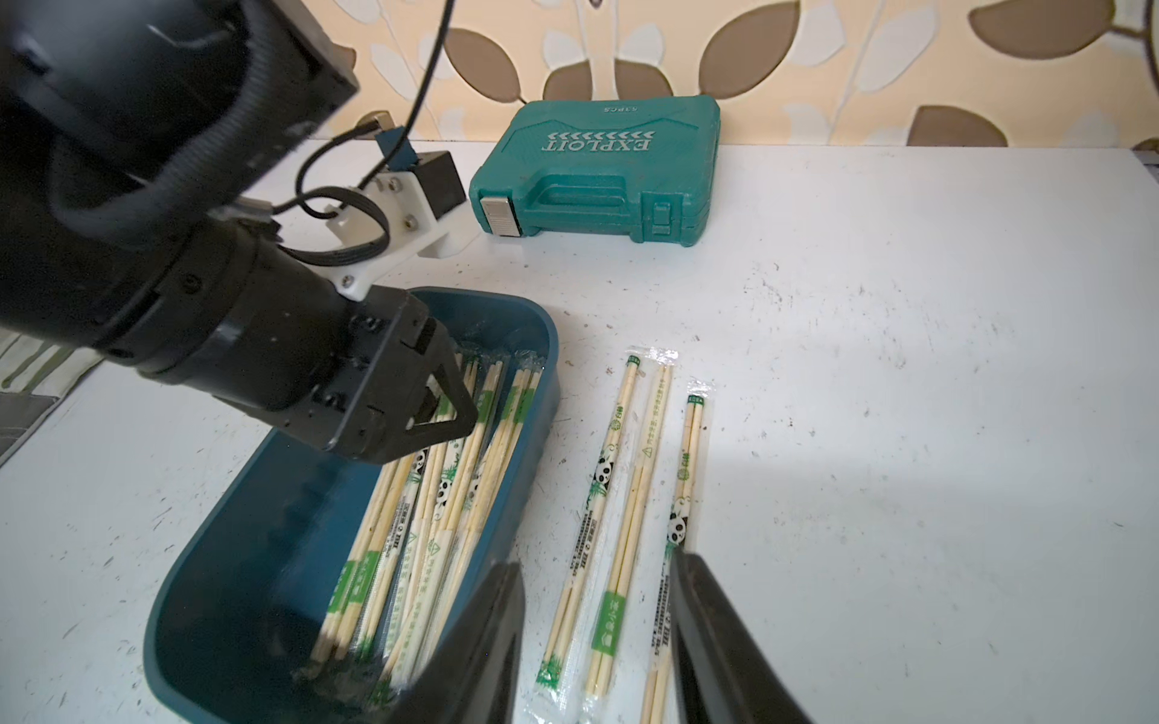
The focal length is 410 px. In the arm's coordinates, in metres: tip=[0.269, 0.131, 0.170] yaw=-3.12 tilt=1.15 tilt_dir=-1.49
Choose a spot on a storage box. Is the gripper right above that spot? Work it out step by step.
Storage box: at (206, 564)
Spot straight below the gripper: (631, 658)
Gap right in the image ≈ -0.232 m
Gap up in the image ≈ 0.038 m
Image right, in the arm's axes = (cos(yaw), sin(yaw)) = (cos(-3.12), sin(-3.12)) = (-1.000, -0.022)
Image up, in the arm's axes = (-sin(yaw), cos(yaw)) = (0.022, -1.000)
Move = gap right * image right + gap up * image up = -0.232 * (-1.000, -0.022) + 0.038 * (0.022, -1.000) = (0.233, -0.033) m
Target = tip + move = (0.269, 0.131) + (0.233, -0.033) = (0.502, 0.098) m
Distance to move = sqrt(0.233^2 + (-0.033)^2) = 0.235 m
Lined up (within 0.02 m)? 0.235 >= 0.02, so no
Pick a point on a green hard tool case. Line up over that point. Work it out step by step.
Green hard tool case: at (594, 181)
Spot straight below the gripper: (631, 658)
Gap right in the image ≈ -0.010 m
Gap up in the image ≈ 0.365 m
Image right, in the arm's axes = (cos(yaw), sin(yaw)) = (cos(-3.12), sin(-3.12)) = (-1.000, -0.022)
Image up, in the arm's axes = (-sin(yaw), cos(yaw)) = (0.022, -1.000)
Move = gap right * image right + gap up * image up = -0.010 * (-1.000, -0.022) + 0.365 * (0.022, -1.000) = (0.018, -0.365) m
Target = tip + move = (0.269, 0.131) + (0.018, -0.365) = (0.287, -0.234) m
Distance to move = sqrt(0.018^2 + (-0.365)^2) = 0.365 m
Lined up to begin with (within 0.02 m)? 0.365 >= 0.02, so no
